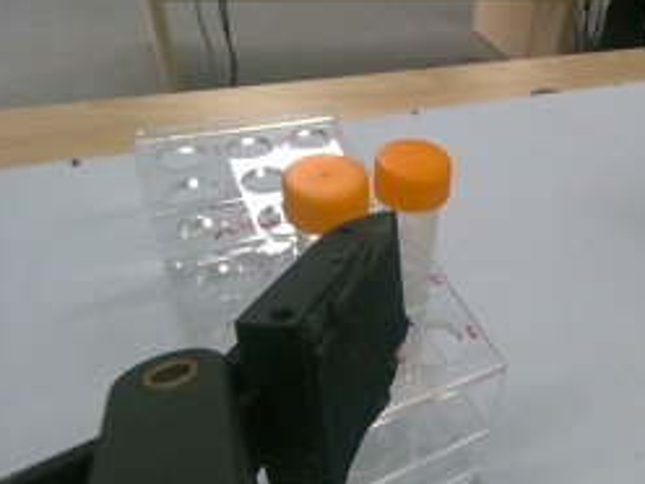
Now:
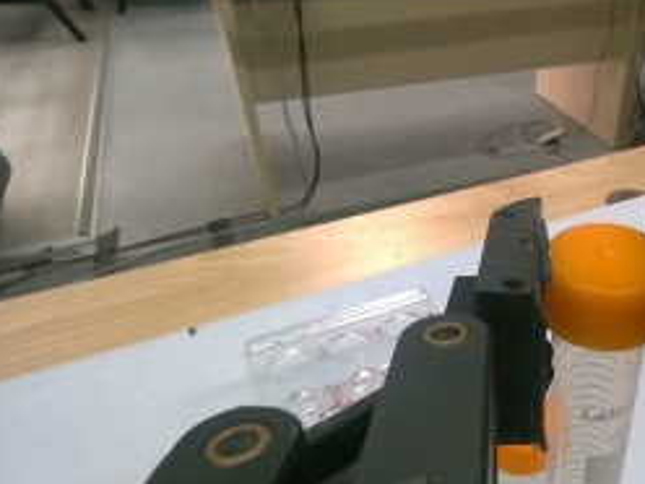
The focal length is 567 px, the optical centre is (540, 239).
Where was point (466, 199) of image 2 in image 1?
[387, 81]
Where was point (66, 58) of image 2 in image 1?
out of view
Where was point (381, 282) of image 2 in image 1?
hidden
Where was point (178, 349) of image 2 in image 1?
[57, 177]
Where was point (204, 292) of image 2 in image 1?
[92, 137]
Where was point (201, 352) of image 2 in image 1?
[85, 182]
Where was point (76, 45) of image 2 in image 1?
out of view
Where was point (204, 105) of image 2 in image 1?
[102, 4]
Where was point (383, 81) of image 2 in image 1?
out of view
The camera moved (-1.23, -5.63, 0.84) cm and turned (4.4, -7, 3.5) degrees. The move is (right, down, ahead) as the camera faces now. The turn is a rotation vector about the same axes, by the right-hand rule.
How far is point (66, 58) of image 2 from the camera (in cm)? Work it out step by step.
In image 1: out of view, so can't triangulate
Depth: about 246.7 cm
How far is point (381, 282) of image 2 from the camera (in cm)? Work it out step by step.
In image 1: hidden, so can't triangulate
Depth: about 36.9 cm
